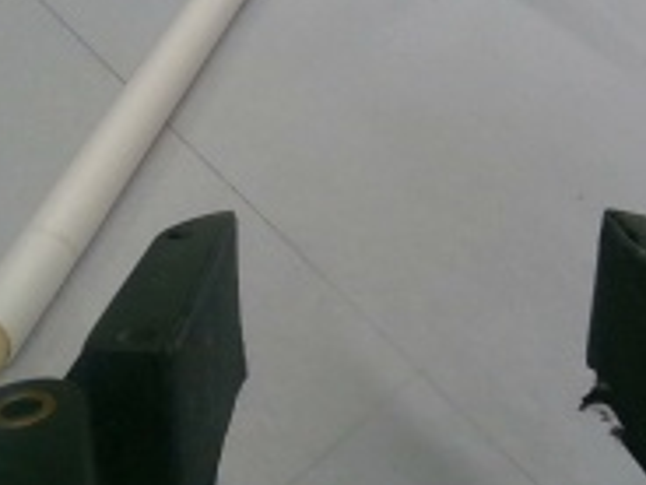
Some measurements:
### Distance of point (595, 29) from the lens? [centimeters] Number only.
21.1

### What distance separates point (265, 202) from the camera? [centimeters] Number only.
17.8

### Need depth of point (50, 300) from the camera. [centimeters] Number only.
16.3

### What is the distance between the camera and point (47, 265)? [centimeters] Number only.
15.6

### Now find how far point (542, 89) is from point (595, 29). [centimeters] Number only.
3.0

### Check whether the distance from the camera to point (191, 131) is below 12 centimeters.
No

